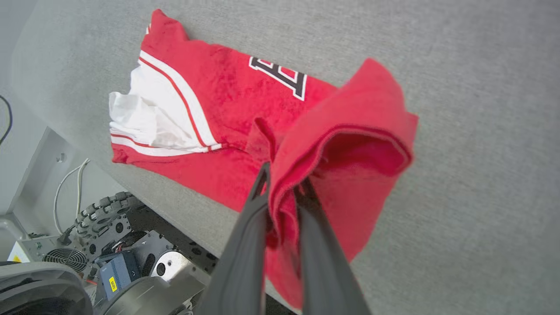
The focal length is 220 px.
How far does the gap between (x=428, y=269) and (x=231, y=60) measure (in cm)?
25.1

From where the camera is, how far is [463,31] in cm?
17.3

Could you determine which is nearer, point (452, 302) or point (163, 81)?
point (452, 302)

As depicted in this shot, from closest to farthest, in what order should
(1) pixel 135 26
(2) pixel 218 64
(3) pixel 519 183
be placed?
(3) pixel 519 183 → (2) pixel 218 64 → (1) pixel 135 26

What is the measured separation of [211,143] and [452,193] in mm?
210

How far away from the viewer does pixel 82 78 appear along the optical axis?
314 mm

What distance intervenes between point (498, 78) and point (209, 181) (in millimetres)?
268

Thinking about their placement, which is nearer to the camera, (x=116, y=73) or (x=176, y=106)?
(x=176, y=106)

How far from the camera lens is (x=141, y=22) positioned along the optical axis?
0.284 m

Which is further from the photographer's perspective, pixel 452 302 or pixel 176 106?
pixel 176 106

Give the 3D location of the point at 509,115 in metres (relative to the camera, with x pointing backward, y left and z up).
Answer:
(-0.157, -0.178, 0.031)

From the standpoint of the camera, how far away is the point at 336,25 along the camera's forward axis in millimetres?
202

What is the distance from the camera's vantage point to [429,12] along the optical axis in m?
0.182

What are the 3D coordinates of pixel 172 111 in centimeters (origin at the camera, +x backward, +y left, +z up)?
(-22.6, 11.3, 4.6)

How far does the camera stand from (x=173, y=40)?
23.1cm

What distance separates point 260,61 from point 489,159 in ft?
0.690

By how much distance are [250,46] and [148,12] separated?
0.178 m

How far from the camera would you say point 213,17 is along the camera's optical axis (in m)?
0.247

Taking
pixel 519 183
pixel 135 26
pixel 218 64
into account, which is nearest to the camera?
pixel 519 183

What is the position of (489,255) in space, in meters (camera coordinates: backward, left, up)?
(-0.151, -0.156, -0.075)

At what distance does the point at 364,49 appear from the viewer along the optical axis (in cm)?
19.2

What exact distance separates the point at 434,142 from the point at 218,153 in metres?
0.191

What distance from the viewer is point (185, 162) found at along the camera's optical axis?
228 mm
